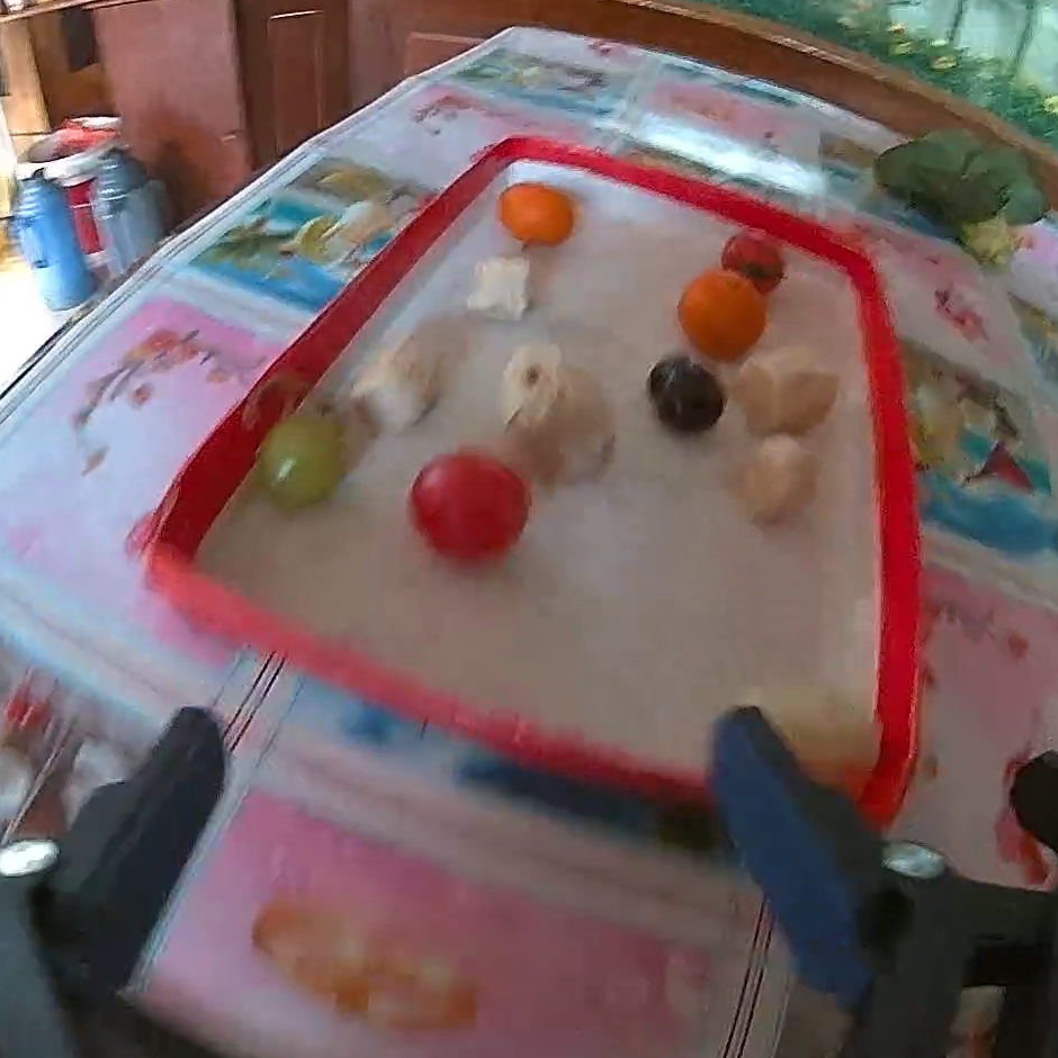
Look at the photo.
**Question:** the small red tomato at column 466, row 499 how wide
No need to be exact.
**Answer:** 0.03 metres

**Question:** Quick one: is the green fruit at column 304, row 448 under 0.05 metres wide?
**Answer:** Yes

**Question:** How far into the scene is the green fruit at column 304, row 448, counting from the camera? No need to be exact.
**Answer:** 0.19 metres

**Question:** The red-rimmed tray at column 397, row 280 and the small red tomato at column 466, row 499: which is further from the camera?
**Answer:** The red-rimmed tray

